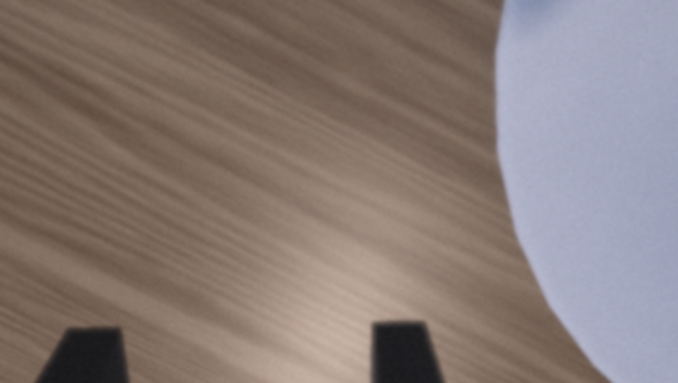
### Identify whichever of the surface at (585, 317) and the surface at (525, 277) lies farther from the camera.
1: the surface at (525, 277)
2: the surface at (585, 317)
1

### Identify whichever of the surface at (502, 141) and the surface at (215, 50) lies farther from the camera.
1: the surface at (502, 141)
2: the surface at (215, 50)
2

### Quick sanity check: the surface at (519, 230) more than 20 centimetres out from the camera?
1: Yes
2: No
2

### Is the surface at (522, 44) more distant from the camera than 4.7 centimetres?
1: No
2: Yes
2

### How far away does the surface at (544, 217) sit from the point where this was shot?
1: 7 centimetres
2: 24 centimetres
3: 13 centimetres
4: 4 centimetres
3

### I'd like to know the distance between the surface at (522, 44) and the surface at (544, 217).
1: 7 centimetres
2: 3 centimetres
2

